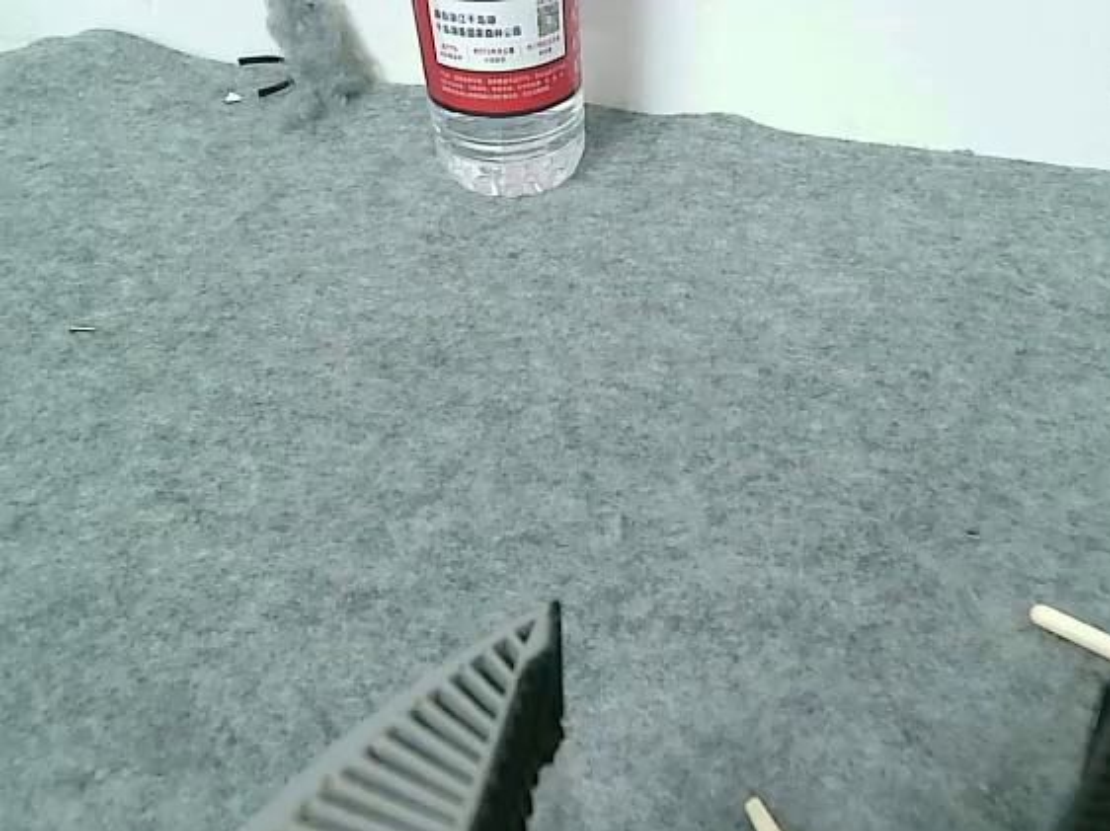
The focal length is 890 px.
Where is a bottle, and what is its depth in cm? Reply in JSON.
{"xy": [504, 89], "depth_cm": 33.0}
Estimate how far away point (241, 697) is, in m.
0.21
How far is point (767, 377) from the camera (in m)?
0.29
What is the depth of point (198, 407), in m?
0.28
